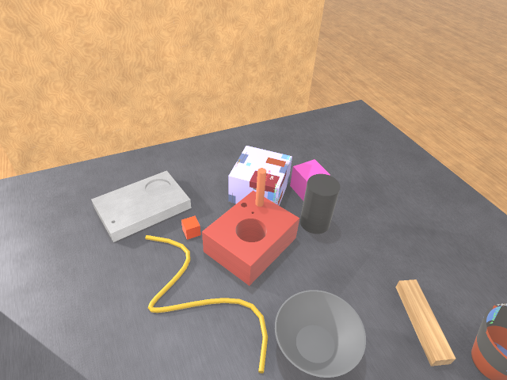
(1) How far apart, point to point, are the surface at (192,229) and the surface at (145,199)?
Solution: approximately 3.8 inches
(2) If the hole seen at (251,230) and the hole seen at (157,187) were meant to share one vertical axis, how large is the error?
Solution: approximately 7.2 inches
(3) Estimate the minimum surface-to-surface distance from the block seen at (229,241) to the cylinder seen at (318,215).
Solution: approximately 0.9 inches
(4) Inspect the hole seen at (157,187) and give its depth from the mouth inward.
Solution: approximately 0.2 inches
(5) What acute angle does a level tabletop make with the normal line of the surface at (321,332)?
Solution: approximately 89°
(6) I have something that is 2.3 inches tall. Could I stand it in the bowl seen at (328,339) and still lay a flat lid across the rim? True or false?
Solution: false
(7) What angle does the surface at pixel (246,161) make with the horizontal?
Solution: approximately 0°
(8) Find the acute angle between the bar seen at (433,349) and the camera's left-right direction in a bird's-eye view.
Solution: approximately 83°
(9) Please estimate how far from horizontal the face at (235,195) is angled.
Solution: approximately 90°
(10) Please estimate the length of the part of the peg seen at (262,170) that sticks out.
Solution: approximately 2.5 inches
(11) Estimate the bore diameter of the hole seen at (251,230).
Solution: approximately 1.7 inches
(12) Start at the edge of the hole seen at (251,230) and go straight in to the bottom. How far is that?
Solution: approximately 1.6 inches
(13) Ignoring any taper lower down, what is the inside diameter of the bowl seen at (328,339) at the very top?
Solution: approximately 3.9 inches
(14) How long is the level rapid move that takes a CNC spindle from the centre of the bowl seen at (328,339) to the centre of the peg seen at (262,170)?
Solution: approximately 7.8 inches
